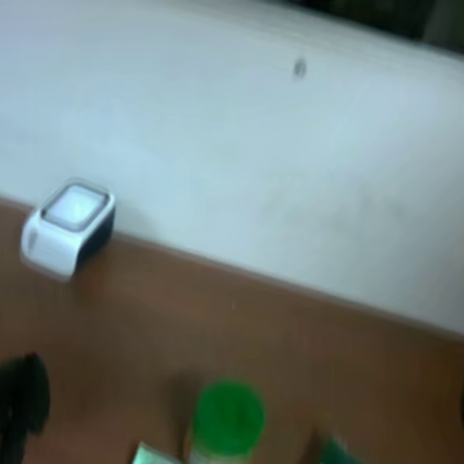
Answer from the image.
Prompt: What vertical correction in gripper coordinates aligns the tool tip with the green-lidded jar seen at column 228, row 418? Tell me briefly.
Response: You'd move 0.239 metres down.

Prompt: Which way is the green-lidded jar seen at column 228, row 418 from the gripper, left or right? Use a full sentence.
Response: Compared with the jaws, the green-lidded jar seen at column 228, row 418 is off to the left.

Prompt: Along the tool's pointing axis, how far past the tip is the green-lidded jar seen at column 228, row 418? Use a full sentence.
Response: Depth-wise, along the approach, the green-lidded jar seen at column 228, row 418 lies in front of the fingers by 0.200 metres.

